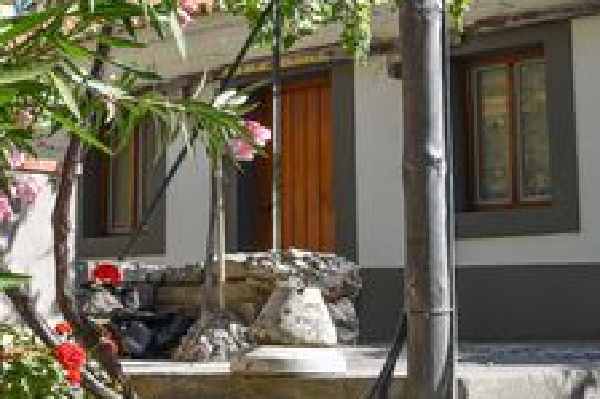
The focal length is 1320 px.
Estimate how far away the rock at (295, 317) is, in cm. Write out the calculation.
Edge pixels: (252, 328), (337, 328)
Real size ≈ 37.7 cm
Size in the image = 337 − 252 = 85 px
Distance from the camera = focal length × real size ÷ size in the image = 1320 × 37.7 ÷ 85 = 585.5 cm
